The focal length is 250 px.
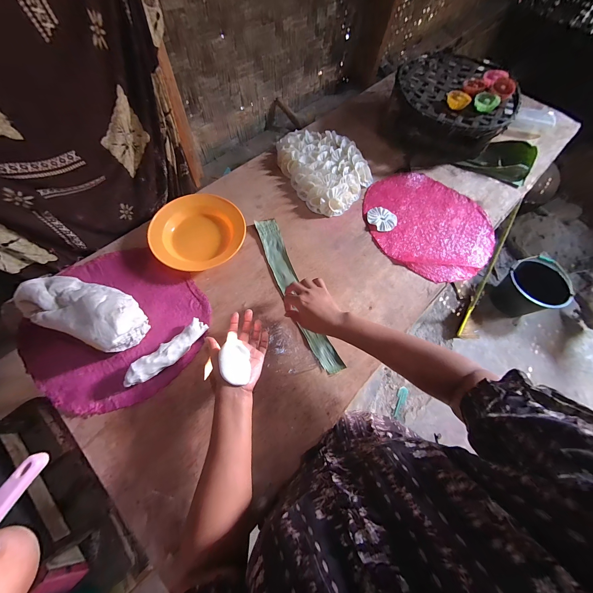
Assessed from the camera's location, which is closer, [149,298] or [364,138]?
[149,298]

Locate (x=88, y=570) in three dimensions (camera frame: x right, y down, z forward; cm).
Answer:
(-42.9, 56.6, 52.1)

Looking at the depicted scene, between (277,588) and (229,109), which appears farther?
(229,109)

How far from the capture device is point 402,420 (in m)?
1.360

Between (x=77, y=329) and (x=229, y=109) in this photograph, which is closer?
(x=77, y=329)

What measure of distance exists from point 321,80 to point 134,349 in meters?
1.146

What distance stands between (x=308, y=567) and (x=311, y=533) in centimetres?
2.8

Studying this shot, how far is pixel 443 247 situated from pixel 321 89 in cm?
83.8

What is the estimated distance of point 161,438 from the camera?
1.456 ft

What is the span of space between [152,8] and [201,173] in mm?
383

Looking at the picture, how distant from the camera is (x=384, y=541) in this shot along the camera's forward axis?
0.690ft

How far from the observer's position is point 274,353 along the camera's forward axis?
1.726 feet

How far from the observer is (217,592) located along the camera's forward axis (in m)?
0.249

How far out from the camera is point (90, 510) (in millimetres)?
579

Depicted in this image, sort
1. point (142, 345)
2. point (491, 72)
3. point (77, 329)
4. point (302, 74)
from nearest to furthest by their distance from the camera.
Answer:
point (77, 329) < point (142, 345) < point (491, 72) < point (302, 74)

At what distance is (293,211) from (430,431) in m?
1.346

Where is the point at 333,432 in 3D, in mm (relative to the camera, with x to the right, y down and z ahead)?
(68, 249, 461)

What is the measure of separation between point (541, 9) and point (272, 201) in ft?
7.134

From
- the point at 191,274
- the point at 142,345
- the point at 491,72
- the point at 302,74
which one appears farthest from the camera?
the point at 302,74

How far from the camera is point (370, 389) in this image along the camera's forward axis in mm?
1388

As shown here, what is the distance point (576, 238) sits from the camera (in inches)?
67.67

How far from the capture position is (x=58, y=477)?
0.605 m

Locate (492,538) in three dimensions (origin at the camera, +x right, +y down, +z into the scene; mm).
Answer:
(141, 173, 180)
